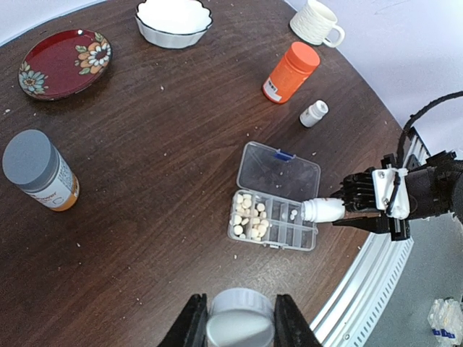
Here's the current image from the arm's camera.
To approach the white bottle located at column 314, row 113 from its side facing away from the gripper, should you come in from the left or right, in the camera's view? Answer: Right.
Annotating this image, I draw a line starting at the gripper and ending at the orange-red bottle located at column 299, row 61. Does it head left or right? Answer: Right.
